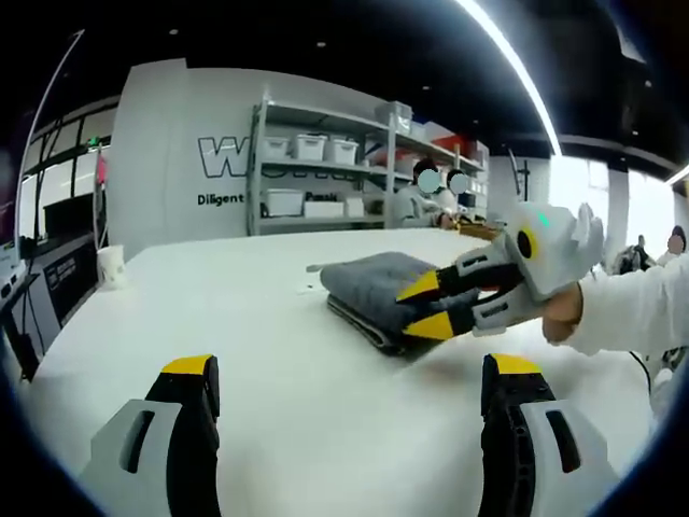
Operator: What's the distance between the shelving seen at <323, 162> and the spot at <210, 149> in meters?
Robot: Close to 1.27 m.
Operator: What's the distance between the spot at <536, 277> and the spot at <357, 133> in meters?
Robot: Close to 3.09 m.
Operator: What's the distance between the spot at <336, 115> and the spot at <373, 139> in meters?
Robot: Close to 1.07 m.
Operator: What's the distance between the spot at <335, 436> and the spot at <326, 268> in meters?
Robot: Close to 0.23 m.
Operator: What is the depth value of the shelving seen at <323, 162> in meters?
Robot: It's 2.05 m away.
